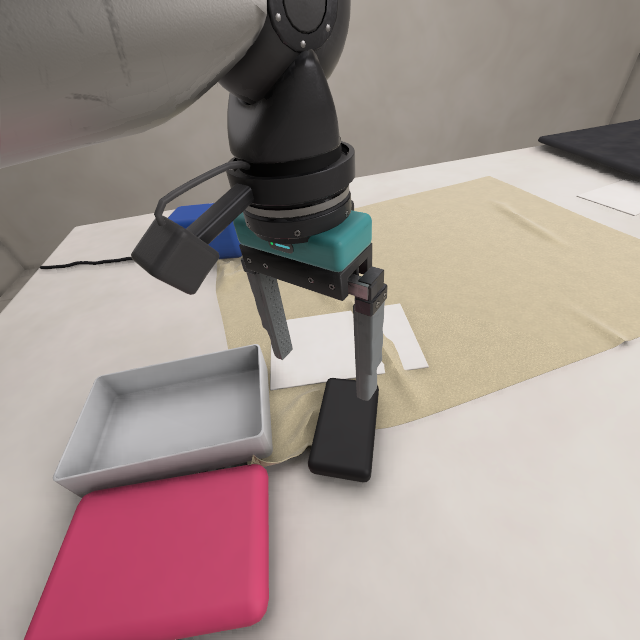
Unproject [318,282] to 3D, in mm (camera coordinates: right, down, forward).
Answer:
(-1, -22, 195)

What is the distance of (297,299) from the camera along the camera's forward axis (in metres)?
0.59

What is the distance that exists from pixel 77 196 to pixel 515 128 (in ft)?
10.35

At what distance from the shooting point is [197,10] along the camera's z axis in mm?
103

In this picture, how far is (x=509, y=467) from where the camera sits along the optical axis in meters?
0.34

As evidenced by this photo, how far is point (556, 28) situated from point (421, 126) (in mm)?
954

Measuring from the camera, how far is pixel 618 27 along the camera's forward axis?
6.994ft

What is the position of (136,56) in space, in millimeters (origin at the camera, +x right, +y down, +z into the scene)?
(-58, -83, 103)

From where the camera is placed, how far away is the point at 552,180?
85.5 centimetres

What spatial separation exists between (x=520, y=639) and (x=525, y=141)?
312.6cm

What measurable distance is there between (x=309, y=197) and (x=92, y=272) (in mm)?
784

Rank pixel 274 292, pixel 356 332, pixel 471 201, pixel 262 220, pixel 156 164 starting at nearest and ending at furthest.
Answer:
1. pixel 262 220
2. pixel 356 332
3. pixel 274 292
4. pixel 471 201
5. pixel 156 164

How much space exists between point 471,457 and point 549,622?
133 mm

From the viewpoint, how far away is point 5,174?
2034 millimetres

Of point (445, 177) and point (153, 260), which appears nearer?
point (153, 260)

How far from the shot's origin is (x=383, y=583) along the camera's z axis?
0.28 m

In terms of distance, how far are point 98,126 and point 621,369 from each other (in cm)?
56.7

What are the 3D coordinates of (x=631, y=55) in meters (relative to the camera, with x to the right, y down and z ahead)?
(2.157, -1.831, 2.255)

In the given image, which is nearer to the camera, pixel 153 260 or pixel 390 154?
pixel 153 260

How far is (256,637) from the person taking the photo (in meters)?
0.27

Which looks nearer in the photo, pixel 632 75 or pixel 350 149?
pixel 350 149

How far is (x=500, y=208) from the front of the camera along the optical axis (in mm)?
762

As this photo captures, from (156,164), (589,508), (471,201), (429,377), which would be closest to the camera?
(589,508)
